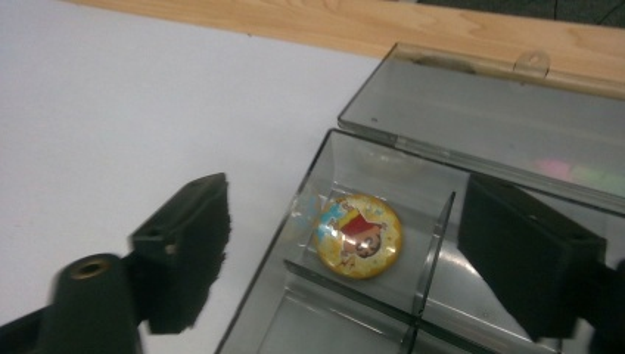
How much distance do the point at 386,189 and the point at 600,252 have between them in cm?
11.4

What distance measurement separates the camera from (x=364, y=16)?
28.9 cm

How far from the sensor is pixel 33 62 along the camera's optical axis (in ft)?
0.923

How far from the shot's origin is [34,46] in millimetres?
293

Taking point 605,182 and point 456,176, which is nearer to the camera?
point 456,176

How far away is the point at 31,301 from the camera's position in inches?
6.83

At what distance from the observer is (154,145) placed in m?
0.218

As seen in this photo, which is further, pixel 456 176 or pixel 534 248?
pixel 456 176

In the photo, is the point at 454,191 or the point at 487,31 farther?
the point at 487,31

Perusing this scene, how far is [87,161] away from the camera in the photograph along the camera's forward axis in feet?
0.715

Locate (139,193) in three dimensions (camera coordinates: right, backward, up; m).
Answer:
(-0.108, -0.200, -0.011)

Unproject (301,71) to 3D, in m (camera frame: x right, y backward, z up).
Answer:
(-0.008, -0.236, 0.077)

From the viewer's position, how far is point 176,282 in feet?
0.226

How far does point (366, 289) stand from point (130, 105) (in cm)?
21.3

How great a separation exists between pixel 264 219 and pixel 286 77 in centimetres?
11.1

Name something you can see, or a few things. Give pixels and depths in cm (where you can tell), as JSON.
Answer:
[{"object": "clear box", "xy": [472, 133]}, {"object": "round badge", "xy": [358, 235], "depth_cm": 16.3}]

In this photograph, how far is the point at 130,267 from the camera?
67mm

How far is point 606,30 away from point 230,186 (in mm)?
305
